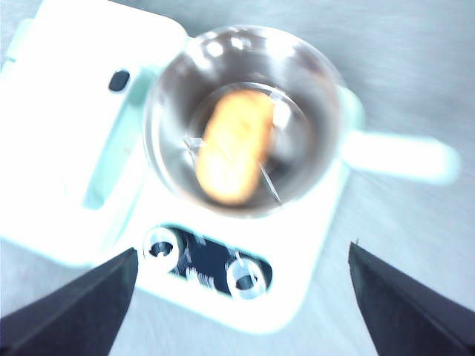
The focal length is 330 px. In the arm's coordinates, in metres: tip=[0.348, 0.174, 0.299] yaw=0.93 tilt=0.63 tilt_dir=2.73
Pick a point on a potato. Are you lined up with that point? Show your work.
Potato: at (236, 137)
Going straight down, the gripper lands at: (276, 258)
Error right in the image ≈ -0.025 m
Error up in the image ≈ 0.090 m
Image right, in the arm's axes = (cos(yaw), sin(yaw)) = (cos(0.93), sin(0.93)) = (0.598, 0.802)
Image up, in the arm's axes = (-sin(yaw), cos(yaw)) = (-0.802, 0.598)
Move = error right · image right + error up · image up = -0.025 · (0.598, 0.802) + 0.090 · (-0.802, 0.598) = (-0.087, 0.034) m
Goal = tip + move = (0.348, 0.174) + (-0.087, 0.034) = (0.261, 0.208) m
Length of the move = √((-0.087)² + 0.034²) = 0.093 m
Lined up (within 0.02 m)? 0.093 ≥ 0.02, so no
